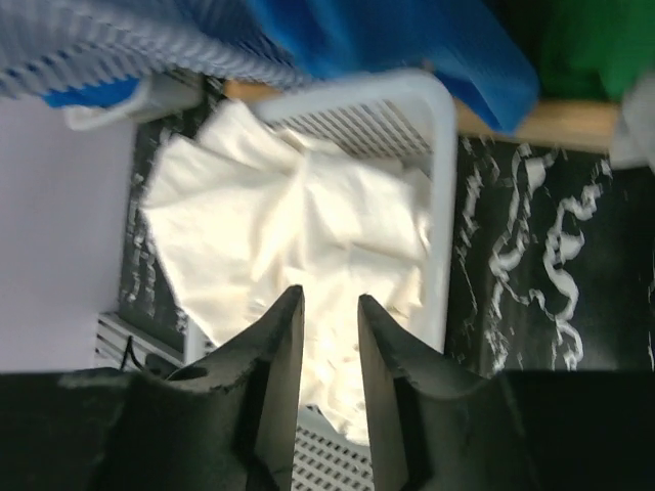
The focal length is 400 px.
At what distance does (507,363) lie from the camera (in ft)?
1.044

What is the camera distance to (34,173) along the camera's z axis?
668mm

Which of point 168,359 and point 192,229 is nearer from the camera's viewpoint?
point 192,229

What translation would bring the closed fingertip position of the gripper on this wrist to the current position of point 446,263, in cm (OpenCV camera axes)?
(7.5, -1.1, 10.7)

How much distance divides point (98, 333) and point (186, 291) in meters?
0.555

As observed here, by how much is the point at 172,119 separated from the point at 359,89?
45.6cm

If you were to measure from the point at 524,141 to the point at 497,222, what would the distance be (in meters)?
0.066

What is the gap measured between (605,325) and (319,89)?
0.273 meters

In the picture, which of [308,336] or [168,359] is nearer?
[308,336]

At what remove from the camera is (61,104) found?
1.951ft

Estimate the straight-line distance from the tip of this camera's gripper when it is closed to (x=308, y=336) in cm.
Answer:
19.2

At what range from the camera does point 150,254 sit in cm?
67.2

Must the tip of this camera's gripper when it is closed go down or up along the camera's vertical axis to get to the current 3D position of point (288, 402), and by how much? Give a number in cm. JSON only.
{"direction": "down", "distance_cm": 2.0}

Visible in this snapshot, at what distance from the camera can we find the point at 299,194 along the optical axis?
33.0 cm

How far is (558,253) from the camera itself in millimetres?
299

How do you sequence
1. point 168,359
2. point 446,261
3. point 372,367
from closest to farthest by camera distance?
point 372,367 < point 446,261 < point 168,359

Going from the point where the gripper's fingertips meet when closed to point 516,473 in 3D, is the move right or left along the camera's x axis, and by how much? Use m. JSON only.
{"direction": "right", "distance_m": 0.016}

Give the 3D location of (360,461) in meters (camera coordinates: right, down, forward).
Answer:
(0.024, 0.173, 0.325)

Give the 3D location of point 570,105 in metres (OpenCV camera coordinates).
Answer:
(0.157, -0.095, 0.261)

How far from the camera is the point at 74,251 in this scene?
734 mm

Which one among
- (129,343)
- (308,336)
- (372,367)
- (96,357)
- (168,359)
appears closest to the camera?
(372,367)

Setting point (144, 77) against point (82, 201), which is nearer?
point (144, 77)

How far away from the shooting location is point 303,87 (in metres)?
0.326

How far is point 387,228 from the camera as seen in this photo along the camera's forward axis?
307mm

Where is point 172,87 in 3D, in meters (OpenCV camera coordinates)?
(-0.217, -0.221, 0.542)

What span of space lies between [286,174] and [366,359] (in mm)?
266
